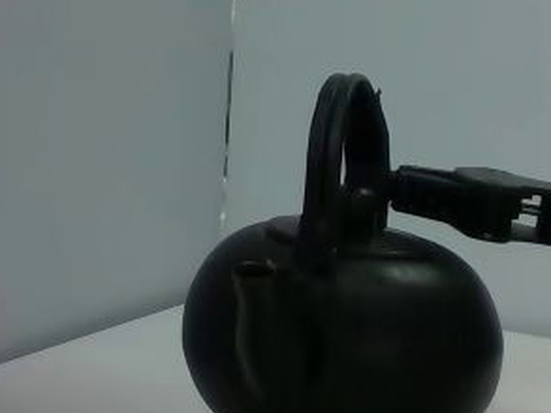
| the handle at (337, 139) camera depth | 430 mm |
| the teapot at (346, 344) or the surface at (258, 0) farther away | the surface at (258, 0) |
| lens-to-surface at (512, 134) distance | 872 mm |
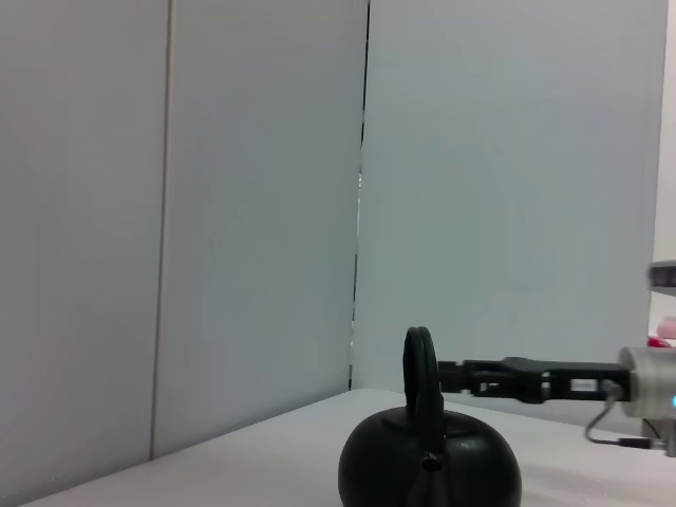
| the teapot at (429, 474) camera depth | 404 mm |
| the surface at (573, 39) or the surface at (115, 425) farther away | the surface at (573, 39) |
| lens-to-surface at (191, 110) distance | 650 mm |
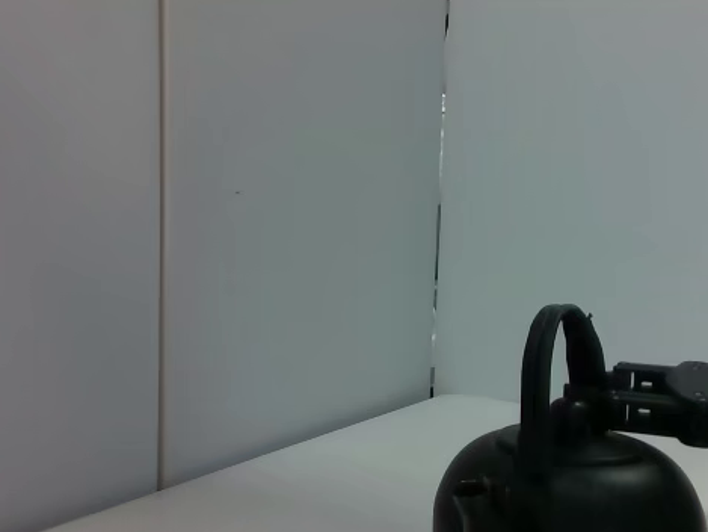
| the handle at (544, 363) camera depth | 429 mm |
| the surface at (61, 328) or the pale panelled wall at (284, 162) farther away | the pale panelled wall at (284, 162) |
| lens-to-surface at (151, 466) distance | 646 mm |
